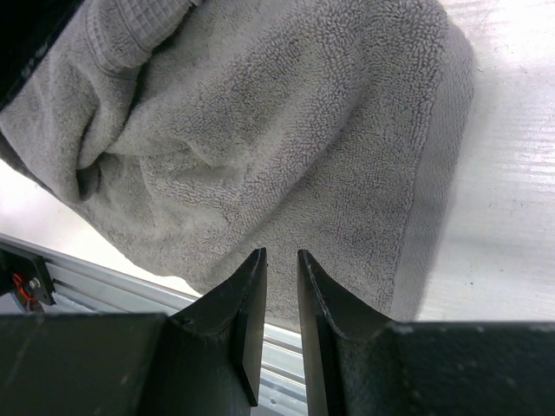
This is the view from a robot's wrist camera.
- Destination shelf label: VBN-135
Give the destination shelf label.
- The destination shelf label is VBN-135.
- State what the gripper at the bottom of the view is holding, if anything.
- Nothing between its fingers
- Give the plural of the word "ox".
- Oxen
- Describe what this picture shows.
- A crumpled grey towel lies on a pale surface beside a metal rail, with black gripper fingers in the foreground.
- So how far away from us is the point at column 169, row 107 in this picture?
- 16.2 centimeters
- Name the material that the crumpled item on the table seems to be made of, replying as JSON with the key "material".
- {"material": "terry cloth fabric"}
